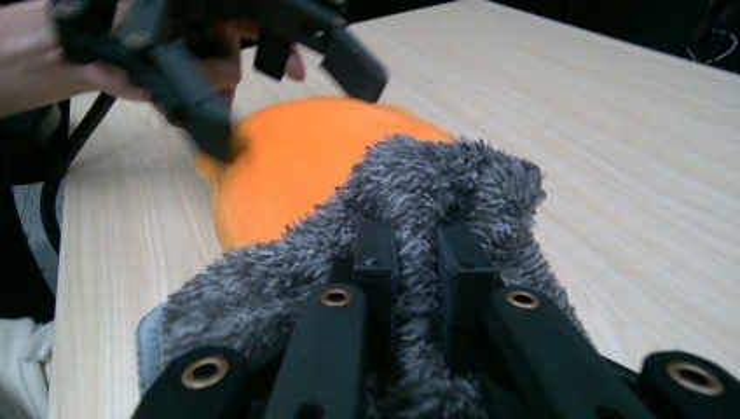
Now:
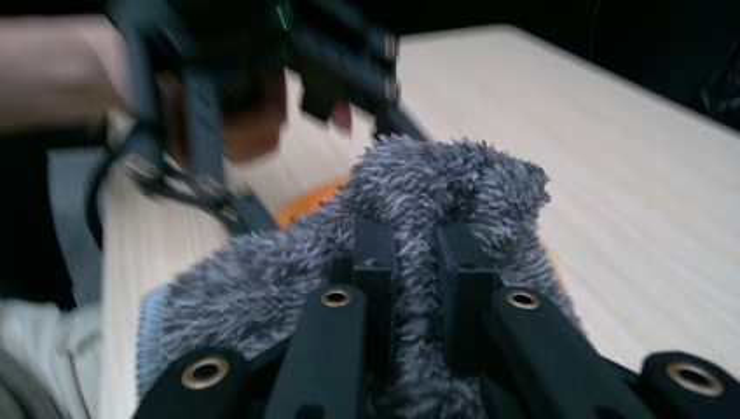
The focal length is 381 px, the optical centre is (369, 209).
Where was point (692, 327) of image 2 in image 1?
[677, 258]
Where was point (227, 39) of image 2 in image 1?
out of view
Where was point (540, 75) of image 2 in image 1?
[510, 36]
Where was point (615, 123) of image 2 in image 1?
[589, 72]
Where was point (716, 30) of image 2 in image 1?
out of view
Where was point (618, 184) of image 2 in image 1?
[595, 129]
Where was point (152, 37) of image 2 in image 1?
moved
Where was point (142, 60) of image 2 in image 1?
moved
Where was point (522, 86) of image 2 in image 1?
[492, 48]
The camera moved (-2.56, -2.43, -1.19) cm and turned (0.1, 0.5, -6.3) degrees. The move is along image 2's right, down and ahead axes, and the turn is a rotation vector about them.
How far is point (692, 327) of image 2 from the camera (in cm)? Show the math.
Match in image 1: (677, 258)
Lens distortion: small
With the camera's turn undone = (677, 258) rotated by (-0.1, -0.5, 6.3) degrees = (664, 291)
Shift in y = 291 - 327 = -36 px
Pixels from centre = 291 - 209 = 82 px
Depth = (focal length × move down - pixels from centre × move ahead) / shift = (381 × (-2.43) - 82 × (-1.19)) / (-36) = (-925.83 - (-97.58)) / (-36) = -828.25 / (-36) = 23.0 cm
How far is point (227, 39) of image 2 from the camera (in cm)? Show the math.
Match in image 1: out of view, so can't triangulate
Depth ≈ 14.4 cm
